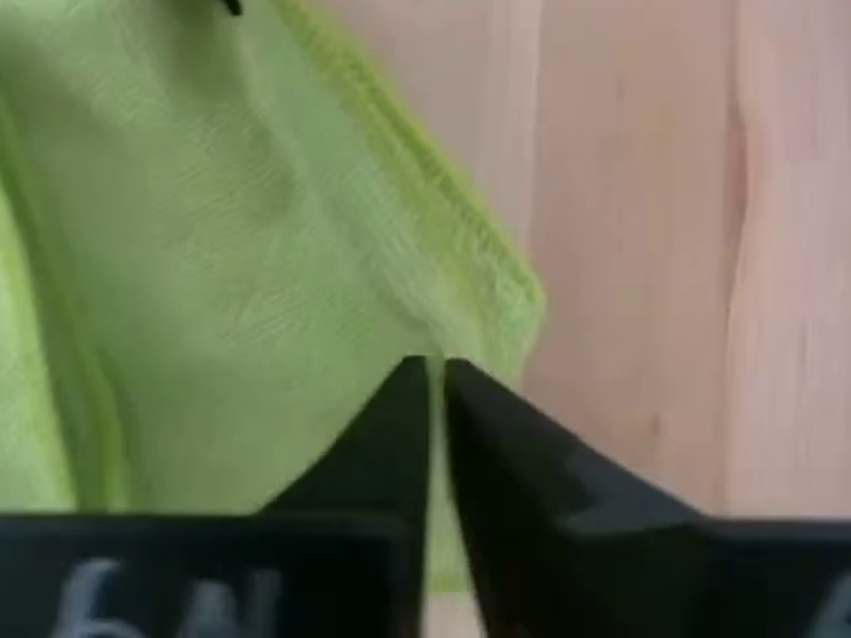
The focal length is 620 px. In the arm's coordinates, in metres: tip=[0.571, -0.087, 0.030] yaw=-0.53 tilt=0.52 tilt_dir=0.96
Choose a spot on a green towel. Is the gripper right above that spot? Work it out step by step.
Green towel: at (121, 231)
Where the gripper would land: (407, 397)
Gap right in the picture ≈ -0.065 m
Gap up in the picture ≈ 0.037 m
Picture right, in the arm's axes = (cos(yaw), sin(yaw)) = (cos(-0.53), sin(-0.53)) = (0.863, -0.506)
Picture up, in the arm's axes = (-sin(yaw), cos(yaw)) = (0.506, 0.863)
Move = gap right × picture right + gap up × picture up = -0.065 × (0.863, -0.506) + 0.037 × (0.506, 0.863) = (-0.037, 0.065) m
Goal = tip + move = (0.571, -0.087) + (-0.037, 0.065) = (0.534, -0.022) m
Distance to move = √((-0.037)² + 0.065²) = 0.075 m
Lined up (within 0.02 m)? 0.075 ≥ 0.02, so no
